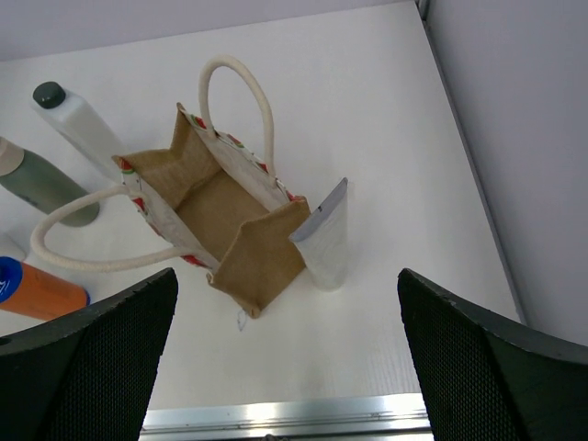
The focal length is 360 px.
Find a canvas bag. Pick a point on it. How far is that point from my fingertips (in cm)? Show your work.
Where the fingertips would meet: at (284, 272), depth ≈ 14.9 cm
Canvas bag: at (215, 199), depth ≈ 55.1 cm
Forward = object depth - fingertip depth = 55.1 - 14.9 = 40.2 cm
Right of the fingertips ≈ -11.6 cm
Down from the fingertips ≈ -5.7 cm
Distance = √(forward² + right² + down²) = √(40.2² + (-11.6)² + (-5.7)²) = 42.2 cm
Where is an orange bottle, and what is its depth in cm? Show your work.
Pixel: (31, 293)
Opposite edges: (31, 316), (47, 273)
Span in pixels = √((47 - 31)² + (316 - 273)²) = 46 px
Physical span ≈ 5.4 cm
Depth = focal length · physical span / span in pixels = 360 · 5.4 / 46 = 42.3 cm
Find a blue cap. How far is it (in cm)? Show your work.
Pixel: (11, 268)
Opposite edges: (11, 258), (11, 295)
Span in pixels = 295 - 258 = 37 px
Physical span ≈ 4.1 cm
Depth = focal length · physical span / span in pixels = 360 · 4.1 / 37 = 39.9 cm
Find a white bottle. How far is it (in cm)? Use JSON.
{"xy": [64, 109], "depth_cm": 45.5}
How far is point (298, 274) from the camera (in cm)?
49.2
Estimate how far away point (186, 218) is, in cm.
54.4
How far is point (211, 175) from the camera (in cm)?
55.4
